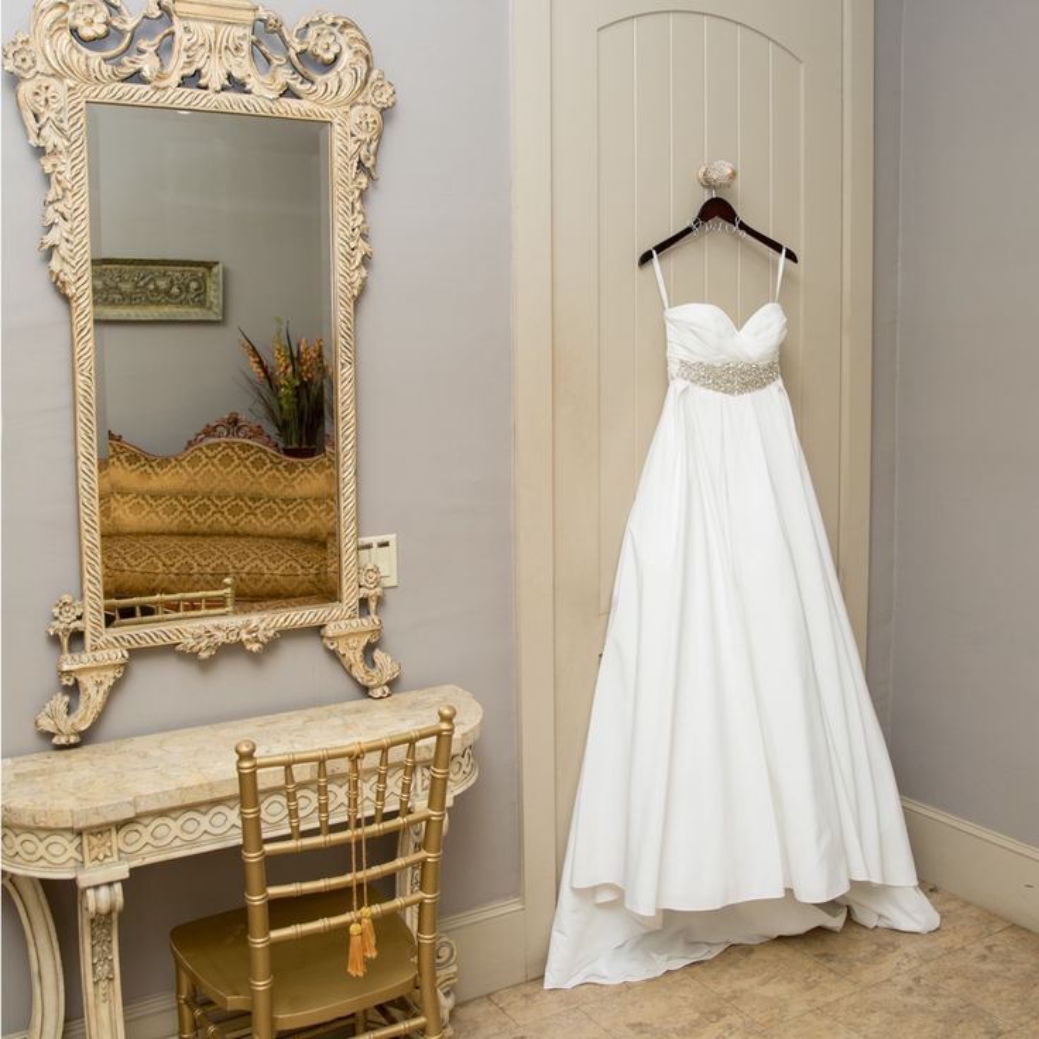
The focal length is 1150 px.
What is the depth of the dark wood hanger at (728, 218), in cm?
280.1
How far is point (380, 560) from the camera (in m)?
2.469
